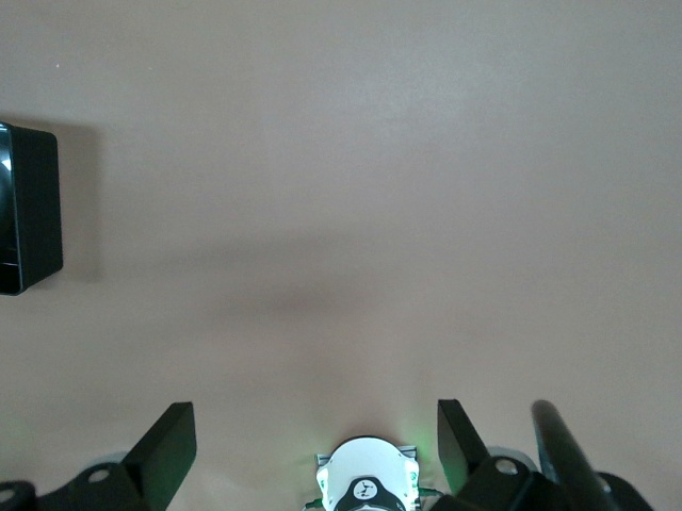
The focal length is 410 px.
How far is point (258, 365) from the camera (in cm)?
72.4
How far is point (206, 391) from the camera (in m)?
0.740
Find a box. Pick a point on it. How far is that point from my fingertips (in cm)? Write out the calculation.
Where the fingertips would meet: at (316, 407), depth ≈ 16.4 cm
Box: at (31, 208), depth ≈ 58.4 cm
Ahead = object depth − fingertip depth = 58.4 − 16.4 = 42.0 cm
Right of the fingertips ≈ -43.6 cm
Down from the fingertips ≈ -13.0 cm
Straight-line distance = √(ahead² + right² + down²) = √(42.0² + (-43.6)² + (-13.0)²) = 61.9 cm
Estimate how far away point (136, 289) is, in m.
0.696
